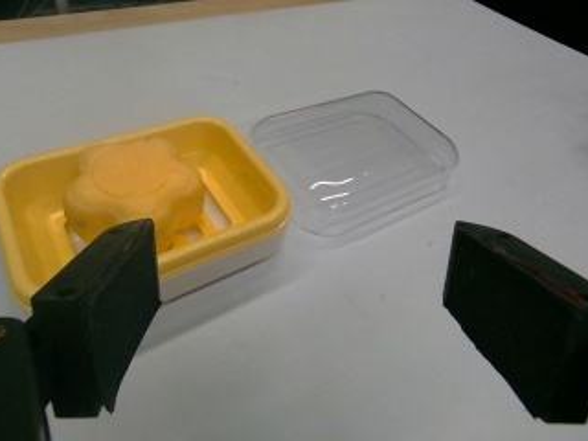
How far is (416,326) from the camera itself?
8.19 inches

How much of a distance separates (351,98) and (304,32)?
12.5cm

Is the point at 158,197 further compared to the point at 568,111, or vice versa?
the point at 568,111

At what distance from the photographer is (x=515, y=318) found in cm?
7.7

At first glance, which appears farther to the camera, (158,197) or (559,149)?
(559,149)

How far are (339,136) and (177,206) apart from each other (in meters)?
0.161

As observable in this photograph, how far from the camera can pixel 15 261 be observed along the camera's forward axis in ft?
0.495

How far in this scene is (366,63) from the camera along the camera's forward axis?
39.3 cm

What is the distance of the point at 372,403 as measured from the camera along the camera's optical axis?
178 millimetres

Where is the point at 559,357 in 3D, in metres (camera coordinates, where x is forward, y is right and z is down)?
(0.069, 0.043, 0.023)

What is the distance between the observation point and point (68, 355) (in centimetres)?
6.2

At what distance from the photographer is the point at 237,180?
0.748 feet

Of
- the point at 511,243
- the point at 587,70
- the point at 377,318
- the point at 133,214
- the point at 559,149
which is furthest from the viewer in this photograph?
the point at 587,70

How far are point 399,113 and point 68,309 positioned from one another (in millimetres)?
324

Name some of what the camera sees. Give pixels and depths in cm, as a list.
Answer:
- orange soap (133, 188): 17.3 cm

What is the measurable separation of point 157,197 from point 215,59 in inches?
8.74

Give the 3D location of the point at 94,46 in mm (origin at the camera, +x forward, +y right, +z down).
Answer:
(334, -174, -152)

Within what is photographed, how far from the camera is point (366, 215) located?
254mm
